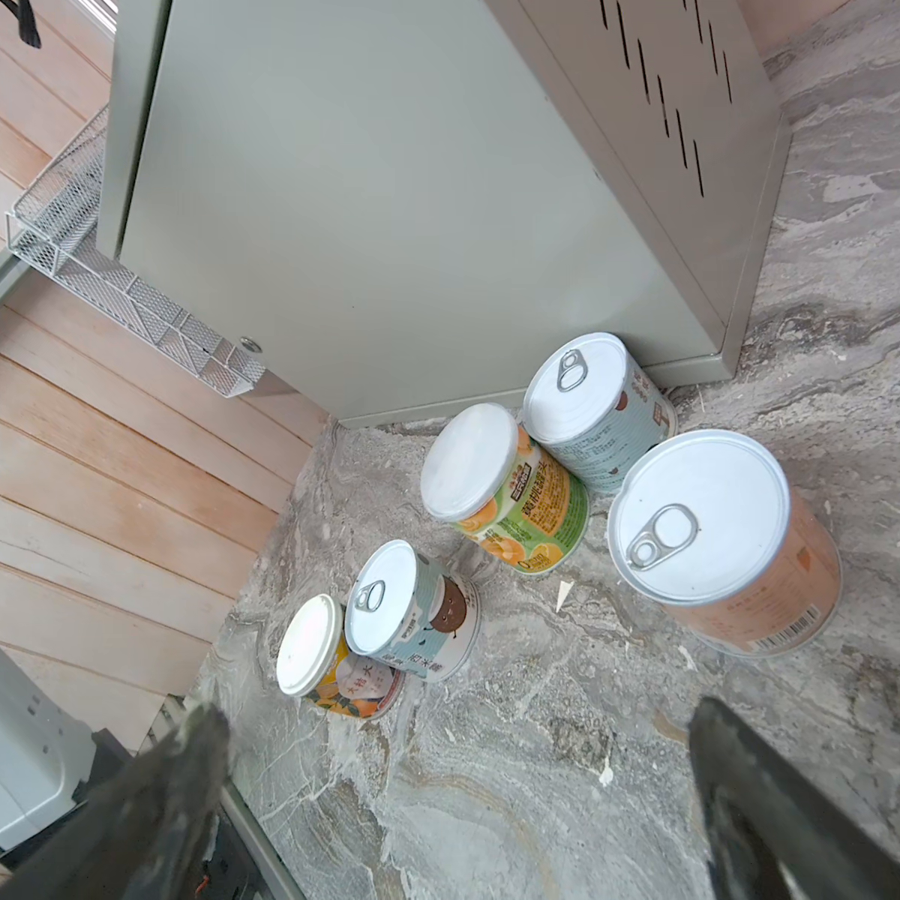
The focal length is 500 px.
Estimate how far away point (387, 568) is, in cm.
35.6
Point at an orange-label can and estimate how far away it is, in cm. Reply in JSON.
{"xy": [313, 647], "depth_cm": 34.6}
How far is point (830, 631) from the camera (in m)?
0.21
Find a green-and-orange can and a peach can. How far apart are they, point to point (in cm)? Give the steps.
Green-and-orange can: at (477, 467), depth ≈ 29.5 cm
Peach can: at (702, 514), depth ≈ 20.7 cm
Gap in the image plane ≈ 9.0 cm
Depth gap = 29.5 − 20.7 = 8.8 cm
Straight-line distance = √(gap in the image plane² + depth gap²) = √(9.0² + 8.8²) = 12.6 cm
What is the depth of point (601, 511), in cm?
32.1
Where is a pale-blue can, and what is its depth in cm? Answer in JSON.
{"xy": [391, 601], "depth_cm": 33.3}
